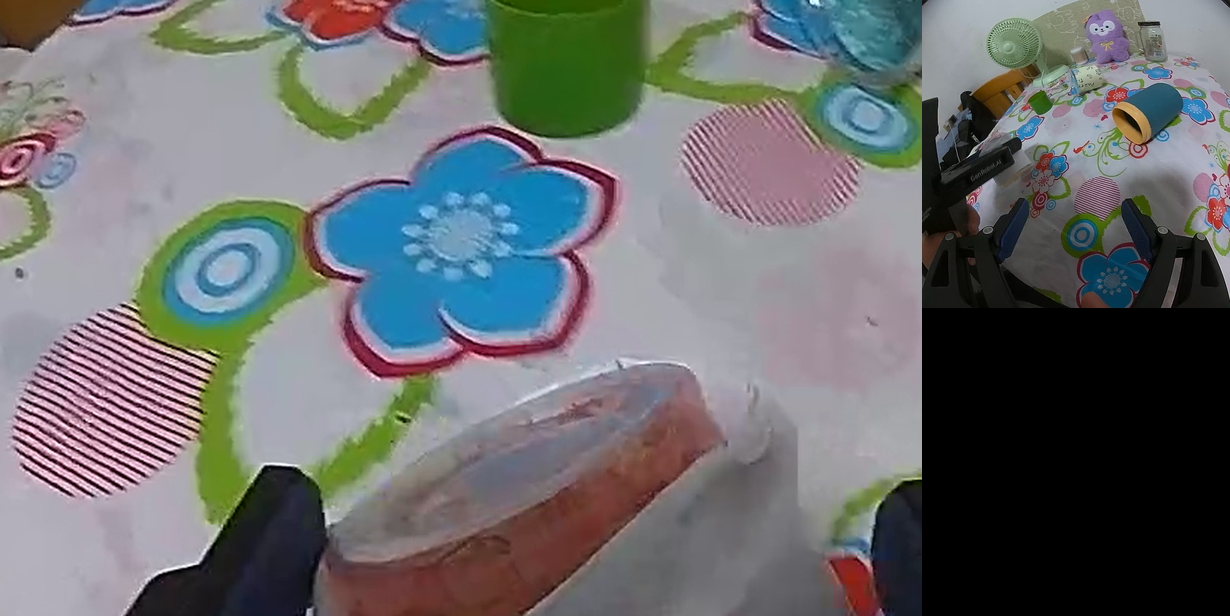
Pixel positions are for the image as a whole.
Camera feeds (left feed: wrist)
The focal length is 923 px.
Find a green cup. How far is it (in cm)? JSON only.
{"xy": [566, 32], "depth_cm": 26.0}
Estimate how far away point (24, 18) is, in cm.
76.3
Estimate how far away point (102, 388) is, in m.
0.215
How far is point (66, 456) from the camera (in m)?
0.199
